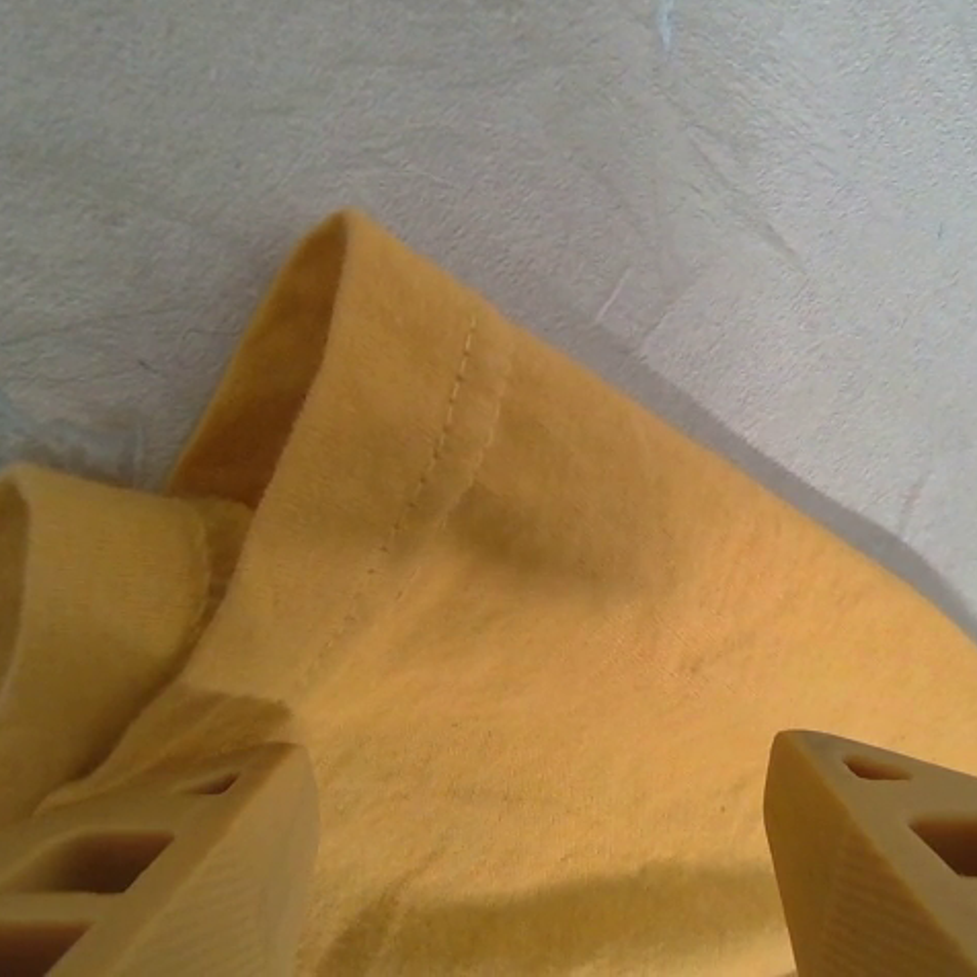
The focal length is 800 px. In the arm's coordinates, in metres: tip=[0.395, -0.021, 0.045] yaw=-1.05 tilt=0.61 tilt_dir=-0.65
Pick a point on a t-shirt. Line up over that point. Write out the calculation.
T-shirt: pixel (557, 588)
Where the gripper would land: (465, 708)
Gap right in the image ≈ 0.011 m
Gap up in the image ≈ 0.018 m
Image right, in the arm's axes = (cos(yaw), sin(yaw)) = (cos(-1.05), sin(-1.05)) = (0.498, -0.867)
Image up, in the arm's axes = (-sin(yaw), cos(yaw)) = (0.867, 0.498)
Move = gap right × image right + gap up × image up = 0.011 × (0.498, -0.867) + 0.018 × (0.867, 0.498) = (0.021, -0.001) m
Target = tip + move = (0.395, -0.021) + (0.021, -0.001) = (0.416, -0.022) m
Length of the move = √(0.021² + (-0.001)²) = 0.021 m
Already lined up (within 0.02 m)? 0.021 ≥ 0.02, so no
